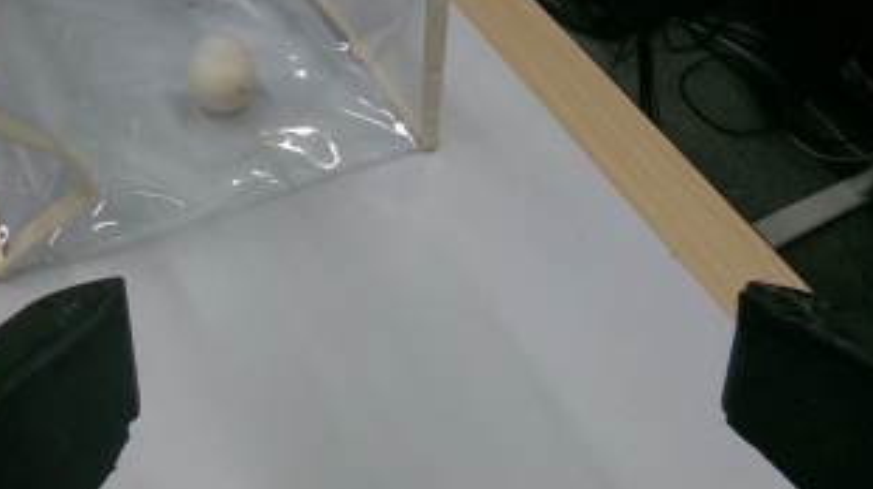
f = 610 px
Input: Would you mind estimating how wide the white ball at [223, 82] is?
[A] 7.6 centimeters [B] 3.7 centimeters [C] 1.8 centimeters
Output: B
